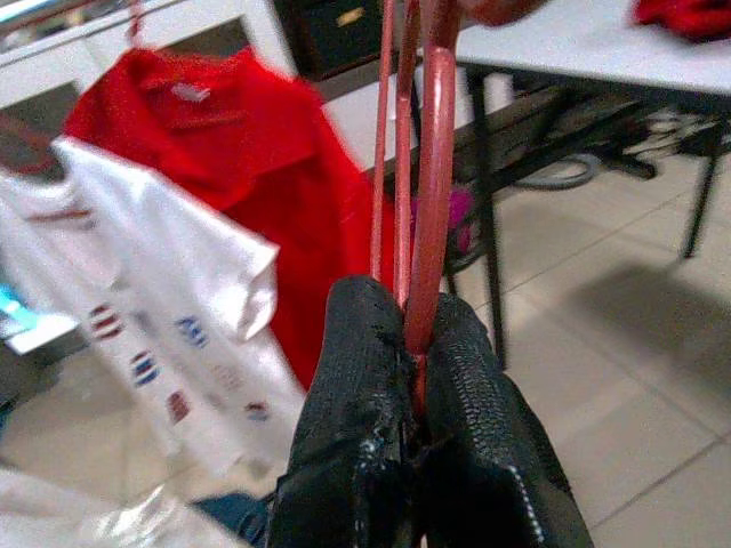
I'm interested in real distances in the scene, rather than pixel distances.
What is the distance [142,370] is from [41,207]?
0.888 ft

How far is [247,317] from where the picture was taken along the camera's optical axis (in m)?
0.48

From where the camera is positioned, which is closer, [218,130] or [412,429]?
[412,429]

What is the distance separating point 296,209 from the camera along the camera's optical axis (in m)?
0.48

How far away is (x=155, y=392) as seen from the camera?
702 mm

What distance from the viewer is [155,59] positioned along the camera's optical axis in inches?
17.91

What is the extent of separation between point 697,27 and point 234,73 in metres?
0.42

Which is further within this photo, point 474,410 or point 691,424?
point 691,424

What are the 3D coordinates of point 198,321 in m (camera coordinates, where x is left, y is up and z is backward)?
(0.192, -0.058, -0.534)

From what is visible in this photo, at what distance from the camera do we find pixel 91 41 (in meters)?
0.89

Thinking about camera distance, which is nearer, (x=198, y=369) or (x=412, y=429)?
(x=412, y=429)

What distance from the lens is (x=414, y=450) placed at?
0.06 metres

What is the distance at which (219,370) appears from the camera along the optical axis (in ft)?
1.97

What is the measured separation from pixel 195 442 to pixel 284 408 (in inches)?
10.45

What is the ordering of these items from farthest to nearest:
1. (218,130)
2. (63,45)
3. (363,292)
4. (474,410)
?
(63,45) → (218,130) → (363,292) → (474,410)

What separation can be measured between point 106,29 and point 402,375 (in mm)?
1076

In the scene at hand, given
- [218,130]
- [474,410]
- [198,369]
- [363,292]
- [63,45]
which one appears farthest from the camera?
[63,45]

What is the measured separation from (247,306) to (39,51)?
77.9 centimetres

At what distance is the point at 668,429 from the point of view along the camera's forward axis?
2.738 ft

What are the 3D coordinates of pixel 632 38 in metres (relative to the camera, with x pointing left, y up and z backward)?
(-0.287, 0.250, -0.493)

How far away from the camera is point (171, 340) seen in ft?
2.00

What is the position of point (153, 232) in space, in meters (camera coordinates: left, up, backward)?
(0.209, 0.038, -0.458)

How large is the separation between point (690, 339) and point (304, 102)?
0.94 meters
